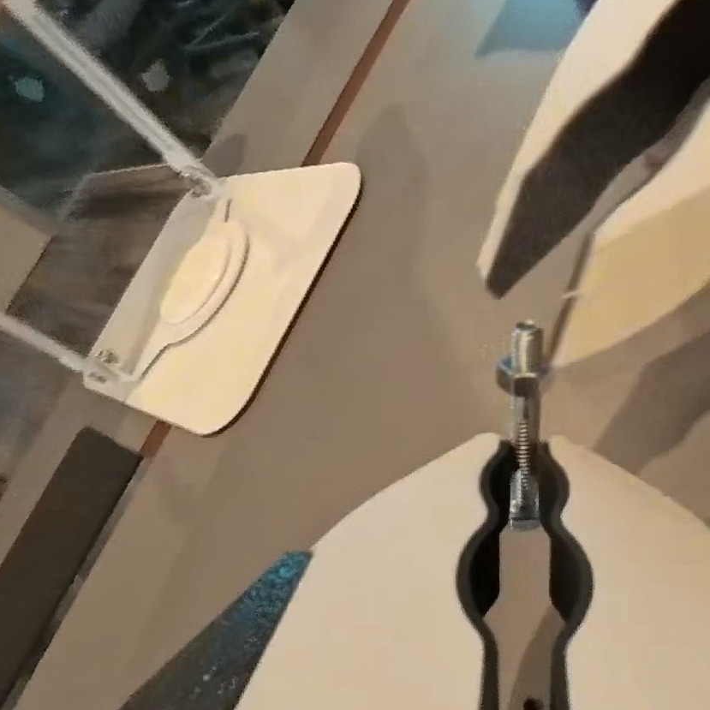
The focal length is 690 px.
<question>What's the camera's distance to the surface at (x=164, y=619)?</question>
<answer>12.9 in</answer>
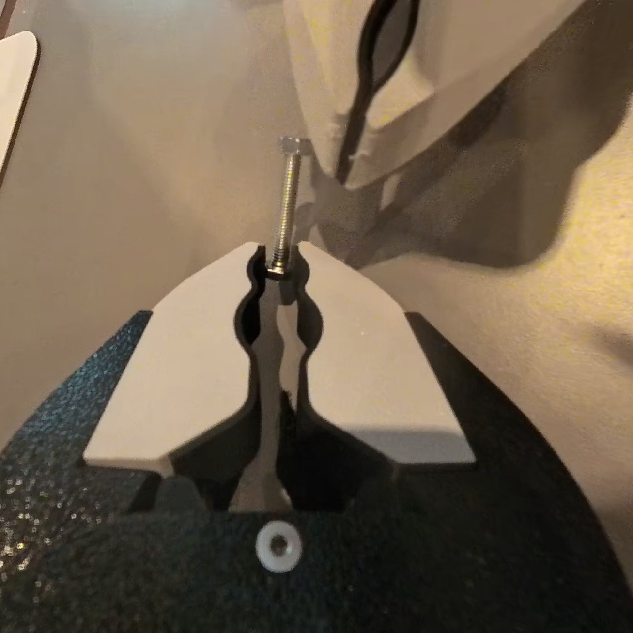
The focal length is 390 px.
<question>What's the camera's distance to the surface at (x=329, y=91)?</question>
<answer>3.2 in</answer>
